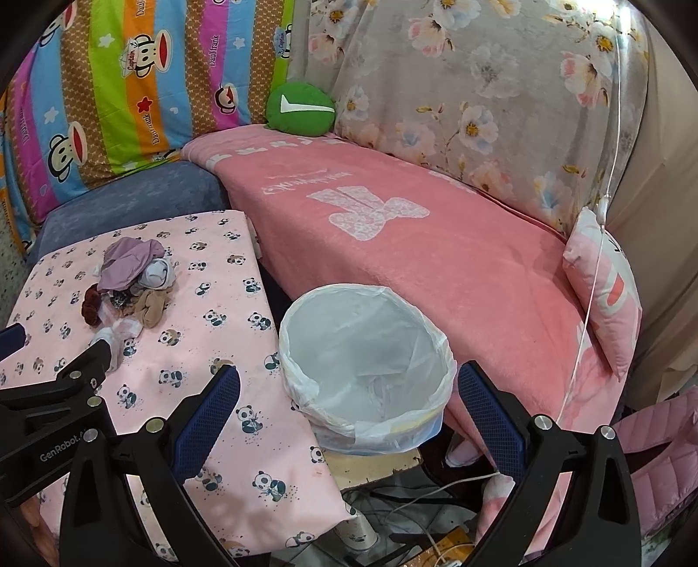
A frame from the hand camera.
Between the surface at (399, 388) and the surface at (237, 444), the distance is 0.307 meters.
Measured from the camera, the farther of the surface at (504, 85) and the surface at (523, 422) is the surface at (504, 85).
Ranking the surface at (308, 128) and the surface at (399, 388) by depth, the farther comes out as the surface at (308, 128).
The surface at (237, 444) lies at roughly 0.246 meters from the camera.
Measured point to point, the surface at (494, 314) and the surface at (333, 133) are 1.206 meters apart.
From the viewpoint of this photo, the surface at (494, 314) is 0.414 meters away.
distance from the surface at (523, 422) to the surface at (504, 85) is roughly 0.990 meters
The camera sees the surface at (333, 133) at a depth of 1.201 meters.
